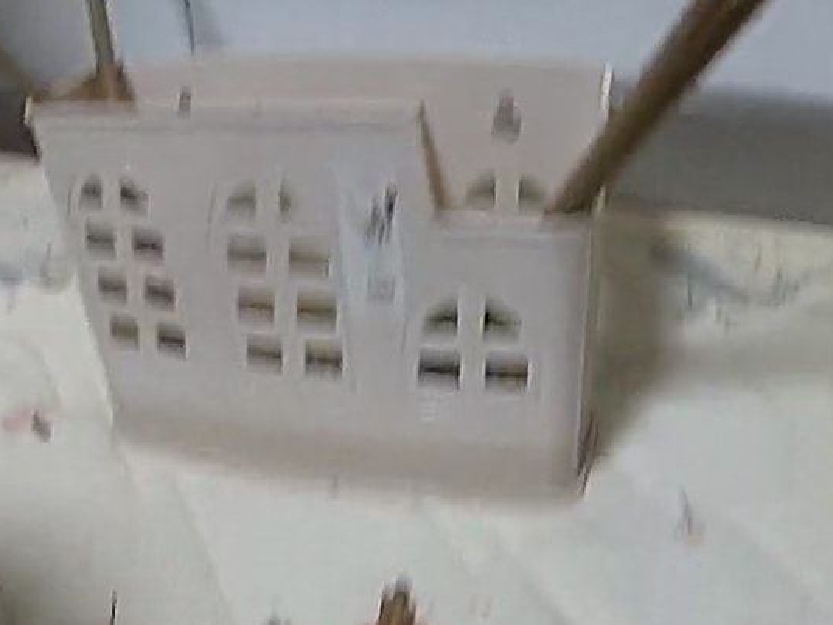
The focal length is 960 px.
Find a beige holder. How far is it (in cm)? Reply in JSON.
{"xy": [325, 266], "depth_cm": 29.6}
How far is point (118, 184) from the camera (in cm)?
30.3
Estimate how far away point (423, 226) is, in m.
0.28
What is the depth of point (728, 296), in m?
0.37
